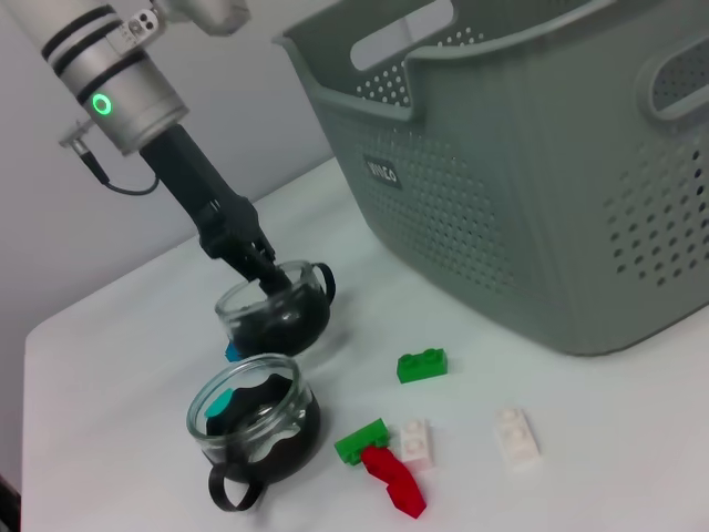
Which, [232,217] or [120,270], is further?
[120,270]

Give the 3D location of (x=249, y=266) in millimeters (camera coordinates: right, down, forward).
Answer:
(-76, -1, 456)

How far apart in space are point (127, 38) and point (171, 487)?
285 millimetres

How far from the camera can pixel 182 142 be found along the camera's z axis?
1.397 feet

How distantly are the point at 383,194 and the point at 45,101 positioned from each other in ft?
1.497

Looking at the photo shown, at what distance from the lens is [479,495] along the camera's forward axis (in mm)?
343

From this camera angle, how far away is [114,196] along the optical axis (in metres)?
0.808

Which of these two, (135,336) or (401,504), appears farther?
(135,336)

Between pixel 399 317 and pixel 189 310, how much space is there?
0.825ft

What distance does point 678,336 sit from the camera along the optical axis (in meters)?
0.380

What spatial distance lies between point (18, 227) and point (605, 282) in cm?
67.6

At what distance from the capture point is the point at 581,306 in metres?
0.364

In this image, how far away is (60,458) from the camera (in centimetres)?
53.1

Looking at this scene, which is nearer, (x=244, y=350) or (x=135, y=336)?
(x=244, y=350)

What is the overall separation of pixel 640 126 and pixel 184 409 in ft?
1.241

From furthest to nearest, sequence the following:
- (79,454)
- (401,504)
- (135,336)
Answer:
1. (135,336)
2. (79,454)
3. (401,504)

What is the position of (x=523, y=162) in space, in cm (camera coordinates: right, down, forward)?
(7.7, -5.0, 32.0)

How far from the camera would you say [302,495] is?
39.2 cm

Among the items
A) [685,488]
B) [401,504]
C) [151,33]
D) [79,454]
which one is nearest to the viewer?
[685,488]

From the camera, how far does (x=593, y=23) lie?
0.284 meters

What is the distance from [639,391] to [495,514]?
0.337 ft

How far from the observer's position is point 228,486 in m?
0.425

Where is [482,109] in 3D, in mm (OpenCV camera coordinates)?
(57, -75, 316)
